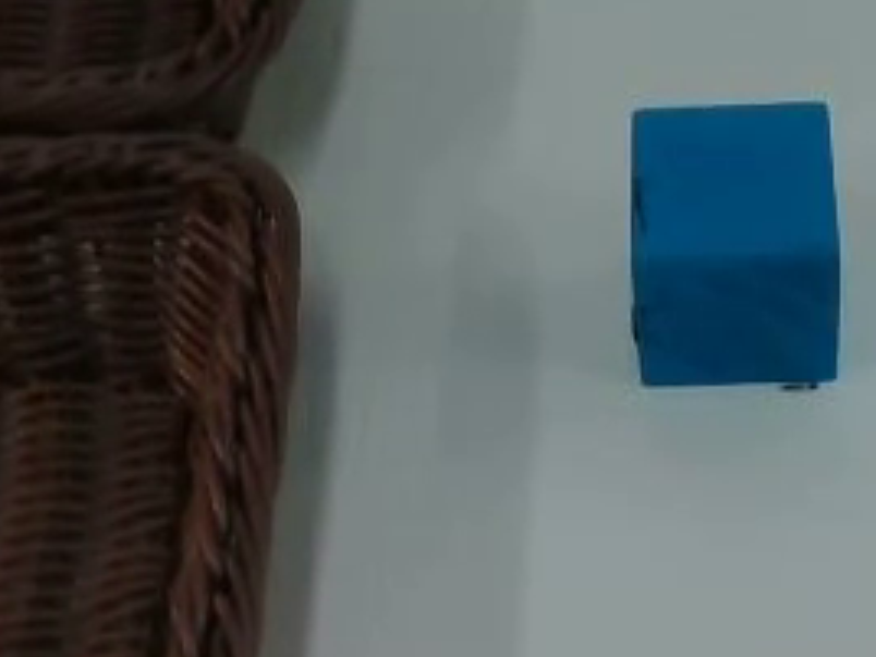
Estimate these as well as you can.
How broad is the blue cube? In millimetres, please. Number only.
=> 47
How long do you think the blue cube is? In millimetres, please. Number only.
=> 67
